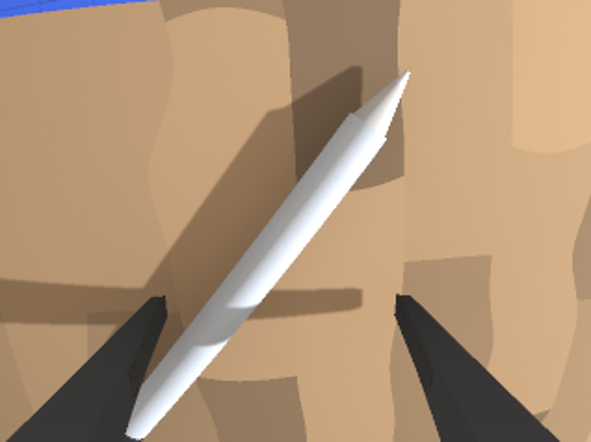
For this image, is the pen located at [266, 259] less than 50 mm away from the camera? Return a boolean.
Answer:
false
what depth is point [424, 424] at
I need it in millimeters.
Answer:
153
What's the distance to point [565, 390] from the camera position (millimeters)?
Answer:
155
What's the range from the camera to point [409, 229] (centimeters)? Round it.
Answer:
13
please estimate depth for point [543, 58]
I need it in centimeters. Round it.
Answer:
12
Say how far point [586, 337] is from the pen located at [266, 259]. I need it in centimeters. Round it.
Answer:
11
